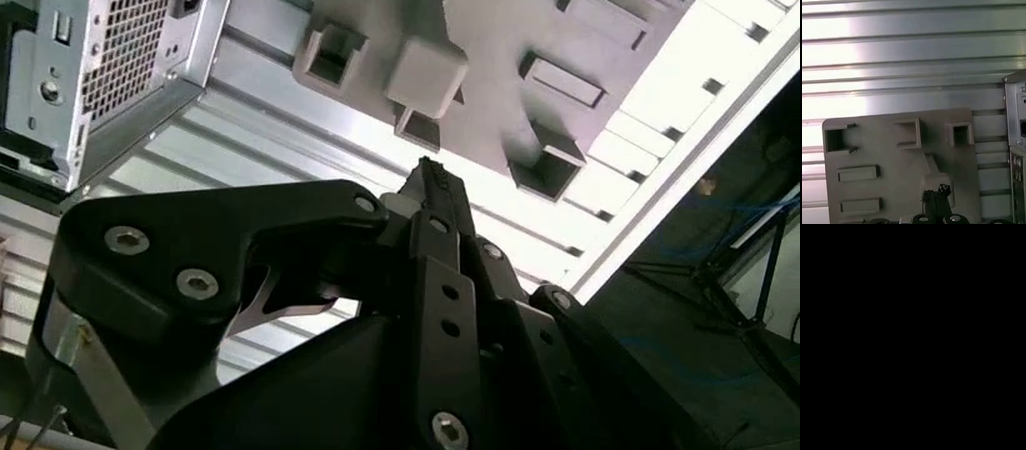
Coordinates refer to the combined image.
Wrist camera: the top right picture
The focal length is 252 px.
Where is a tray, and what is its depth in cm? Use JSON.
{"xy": [888, 157], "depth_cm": 36.0}
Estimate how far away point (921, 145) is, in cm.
36.3
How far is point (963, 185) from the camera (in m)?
0.362
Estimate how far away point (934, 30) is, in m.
0.375
